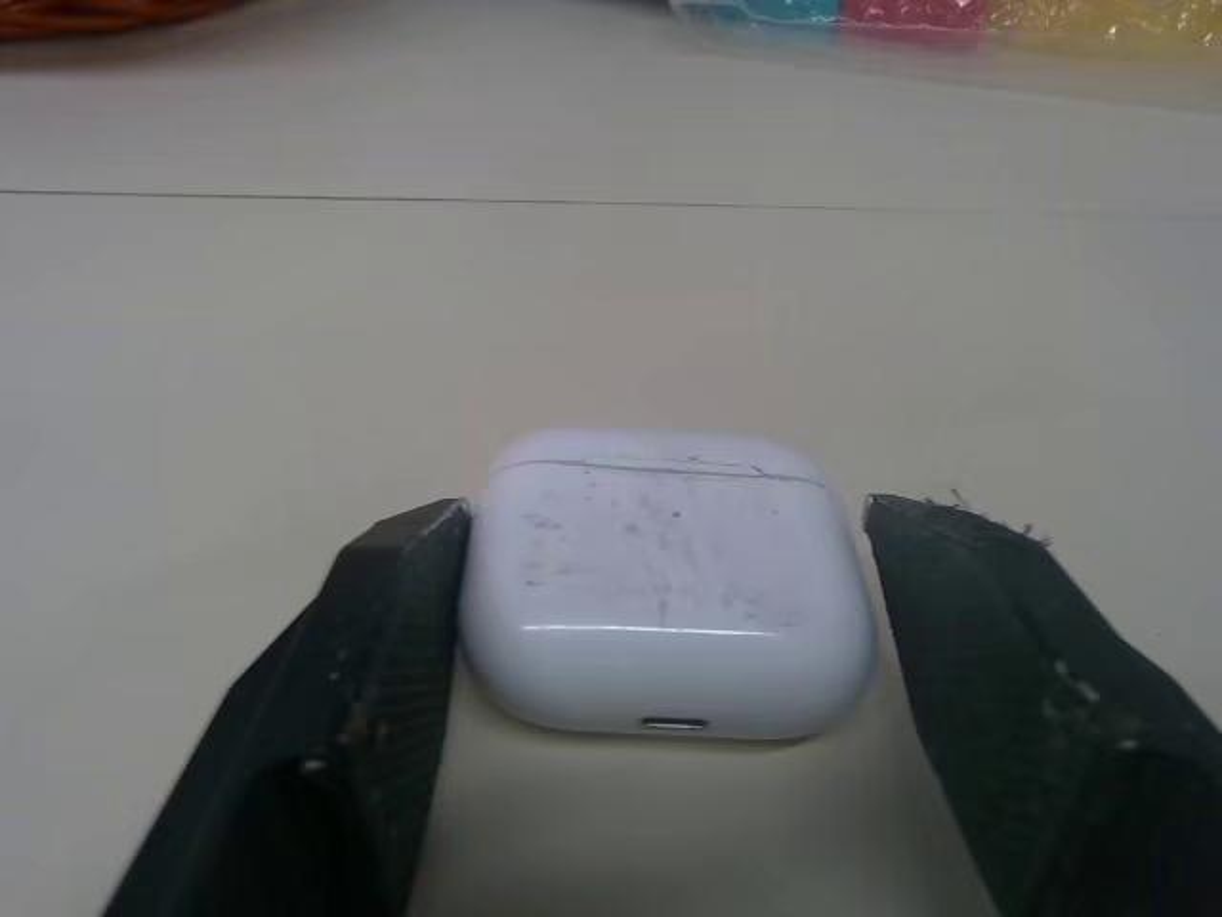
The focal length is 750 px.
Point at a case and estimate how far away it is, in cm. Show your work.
Location: (665, 583)
Edges: (466, 575), (864, 592)
Size in the image = √((864 - 466)² + (592 - 575)²) = 398 px
Actual size ≈ 4.9 cm
Distance = focal length · actual size / size in the image = 750 · 4.9 / 398 = 9.2 cm
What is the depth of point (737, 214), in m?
0.192
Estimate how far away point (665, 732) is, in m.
0.088
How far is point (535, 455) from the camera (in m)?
0.102
